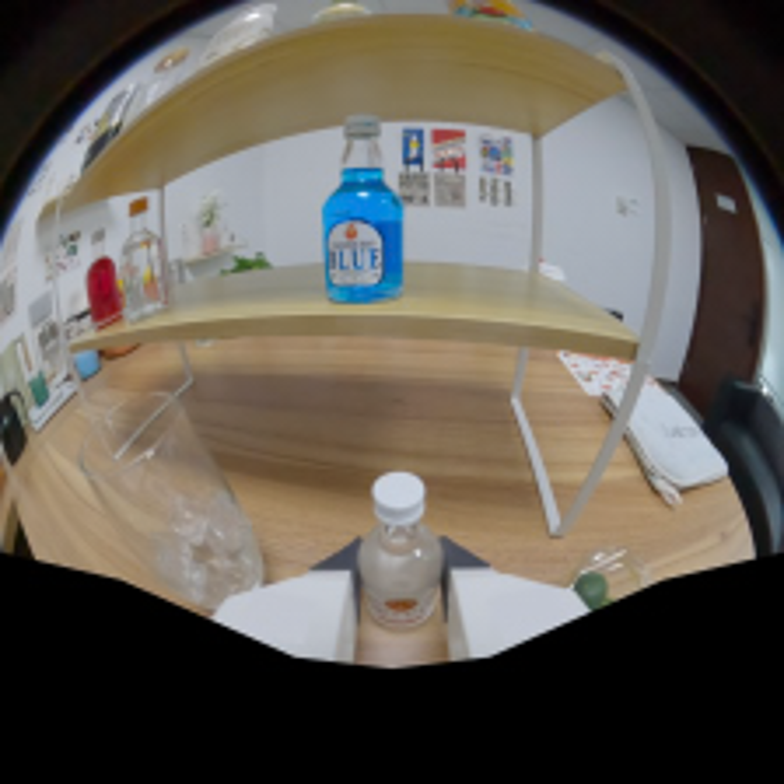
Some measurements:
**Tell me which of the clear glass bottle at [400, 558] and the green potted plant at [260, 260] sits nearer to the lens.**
the clear glass bottle

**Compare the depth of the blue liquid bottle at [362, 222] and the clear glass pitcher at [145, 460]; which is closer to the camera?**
the clear glass pitcher

